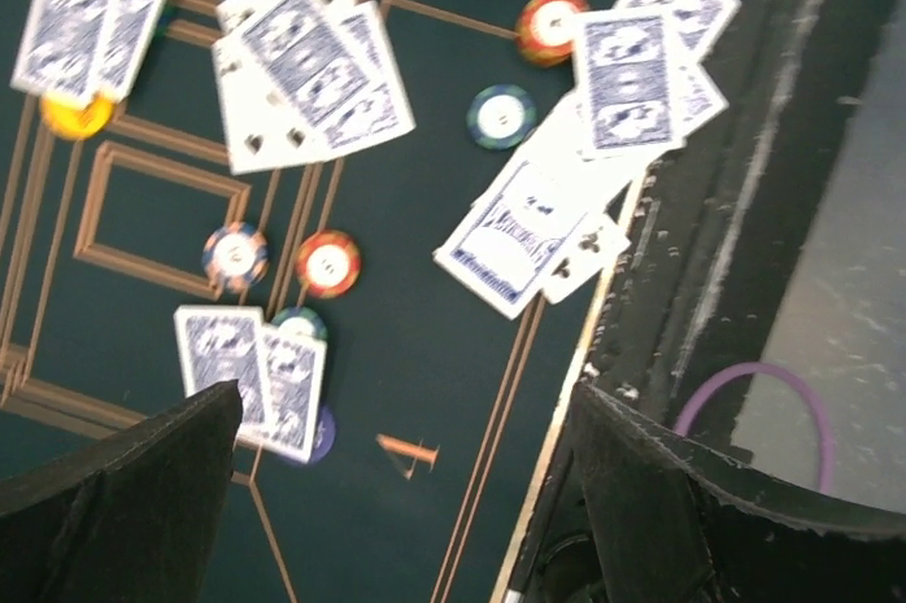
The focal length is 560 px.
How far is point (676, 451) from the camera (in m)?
0.10
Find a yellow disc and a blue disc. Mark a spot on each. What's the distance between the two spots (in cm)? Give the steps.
Yellow disc: pixel (77, 113), depth ≈ 37.3 cm
Blue disc: pixel (321, 436), depth ≈ 38.7 cm
Difference across the image ≈ 27.5 cm
Depth difference = 38.7 - 37.3 = 1.4 cm
Distance = √(difference across the image² + depth difference²) = √(27.5² + 1.4²) = 27.5 cm
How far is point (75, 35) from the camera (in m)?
0.37
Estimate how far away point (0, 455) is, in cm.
40.6
